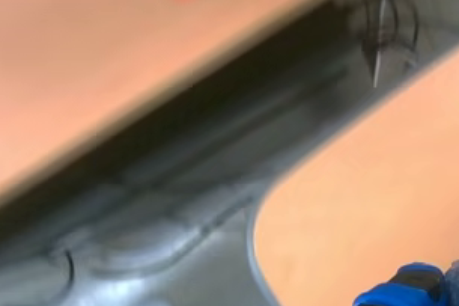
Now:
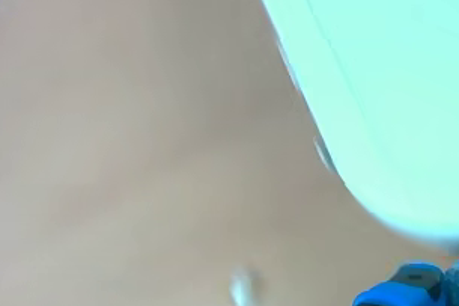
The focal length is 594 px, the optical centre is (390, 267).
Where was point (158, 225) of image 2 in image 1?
out of view
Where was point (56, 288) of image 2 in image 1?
out of view
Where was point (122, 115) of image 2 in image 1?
out of view
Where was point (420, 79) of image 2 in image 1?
out of view
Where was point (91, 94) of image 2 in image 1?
out of view
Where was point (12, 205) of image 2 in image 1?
out of view
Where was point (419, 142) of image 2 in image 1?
out of view
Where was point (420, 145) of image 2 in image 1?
out of view
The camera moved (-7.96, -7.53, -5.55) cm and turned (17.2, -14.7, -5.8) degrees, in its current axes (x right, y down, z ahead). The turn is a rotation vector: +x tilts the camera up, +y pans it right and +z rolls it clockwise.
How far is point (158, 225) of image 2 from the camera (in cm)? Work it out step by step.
Match in image 1: out of view, so can't triangulate
Estimated depth ≈ 55.8 cm
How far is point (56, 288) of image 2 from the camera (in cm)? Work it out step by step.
Match in image 1: out of view, so can't triangulate
Estimated depth ≈ 58.0 cm
